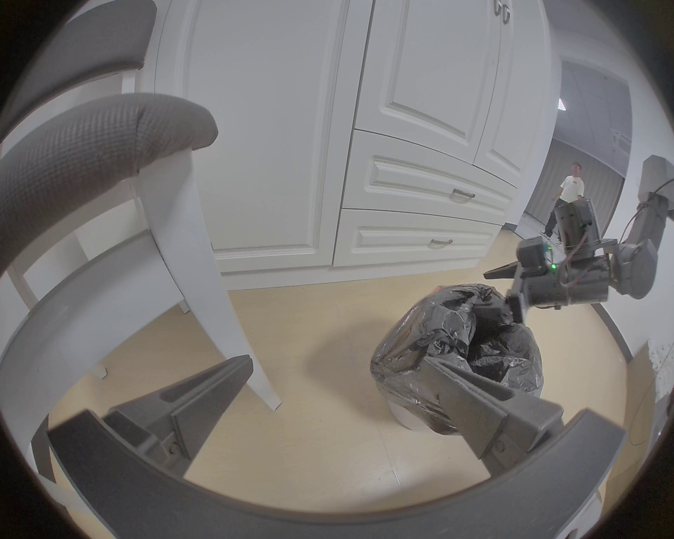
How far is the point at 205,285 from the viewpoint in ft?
0.292

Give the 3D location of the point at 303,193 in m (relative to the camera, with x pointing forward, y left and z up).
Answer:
(0.386, 0.072, 0.171)

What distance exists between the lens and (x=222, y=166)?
0.977 feet

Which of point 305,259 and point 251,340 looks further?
point 305,259

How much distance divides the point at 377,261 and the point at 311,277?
0.215 metres

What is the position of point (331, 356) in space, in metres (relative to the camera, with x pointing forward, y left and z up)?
(0.411, 0.011, -0.207)

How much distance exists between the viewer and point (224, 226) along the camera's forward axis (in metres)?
0.380

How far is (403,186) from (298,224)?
0.289 metres

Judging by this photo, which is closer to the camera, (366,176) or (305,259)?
(366,176)

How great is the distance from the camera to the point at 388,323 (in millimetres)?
508

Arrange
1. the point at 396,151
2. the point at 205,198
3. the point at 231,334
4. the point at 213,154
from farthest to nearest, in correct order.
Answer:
the point at 396,151 → the point at 205,198 → the point at 213,154 → the point at 231,334

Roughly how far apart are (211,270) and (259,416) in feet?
1.174

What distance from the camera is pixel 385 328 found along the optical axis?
19.45 inches

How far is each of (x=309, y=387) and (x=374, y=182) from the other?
0.492m

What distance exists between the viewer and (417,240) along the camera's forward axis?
571 mm

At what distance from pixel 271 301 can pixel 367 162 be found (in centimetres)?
44.9

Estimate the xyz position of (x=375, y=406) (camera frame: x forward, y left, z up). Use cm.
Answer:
(32.7, -8.4, -29.3)

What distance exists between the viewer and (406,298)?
0.593 m

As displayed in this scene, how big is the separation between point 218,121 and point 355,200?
1.121 feet

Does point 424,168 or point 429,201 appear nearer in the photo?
point 424,168

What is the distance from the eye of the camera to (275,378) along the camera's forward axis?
351mm

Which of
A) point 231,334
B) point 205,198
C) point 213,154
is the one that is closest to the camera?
point 231,334

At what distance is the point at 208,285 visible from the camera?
0.091 m
